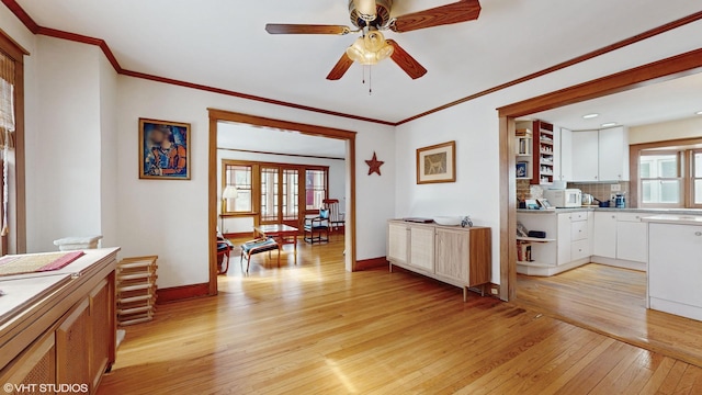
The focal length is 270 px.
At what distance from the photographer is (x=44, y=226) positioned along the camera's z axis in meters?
2.13

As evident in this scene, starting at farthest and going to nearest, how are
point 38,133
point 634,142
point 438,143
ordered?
1. point 634,142
2. point 438,143
3. point 38,133

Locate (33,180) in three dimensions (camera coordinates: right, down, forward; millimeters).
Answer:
(-2414, -129, 2082)

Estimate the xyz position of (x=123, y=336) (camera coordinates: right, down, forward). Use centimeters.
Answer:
(-187, 114, 225)

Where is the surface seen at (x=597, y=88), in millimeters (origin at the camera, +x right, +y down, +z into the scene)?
(2187, -969, 2432)

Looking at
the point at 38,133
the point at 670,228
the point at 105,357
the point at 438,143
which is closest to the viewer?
the point at 105,357

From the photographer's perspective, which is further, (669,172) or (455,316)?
(669,172)

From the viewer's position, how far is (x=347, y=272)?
14.2 feet

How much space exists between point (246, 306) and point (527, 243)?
414 cm

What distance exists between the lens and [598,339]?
90.9 inches

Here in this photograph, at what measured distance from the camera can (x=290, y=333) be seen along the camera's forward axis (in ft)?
7.97

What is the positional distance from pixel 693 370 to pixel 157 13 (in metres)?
4.50

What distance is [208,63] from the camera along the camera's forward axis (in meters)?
2.67

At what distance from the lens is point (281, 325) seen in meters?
2.57

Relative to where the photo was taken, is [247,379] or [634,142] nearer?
[247,379]

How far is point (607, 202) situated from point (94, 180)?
7433 millimetres

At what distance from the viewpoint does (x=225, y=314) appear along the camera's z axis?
2.80 metres

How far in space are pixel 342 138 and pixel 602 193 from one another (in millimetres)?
5091

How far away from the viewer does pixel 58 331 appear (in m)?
1.10

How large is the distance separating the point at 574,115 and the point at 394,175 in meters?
2.87

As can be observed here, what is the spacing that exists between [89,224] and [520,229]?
530 centimetres

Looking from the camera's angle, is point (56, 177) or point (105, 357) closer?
point (105, 357)

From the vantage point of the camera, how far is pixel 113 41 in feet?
7.54
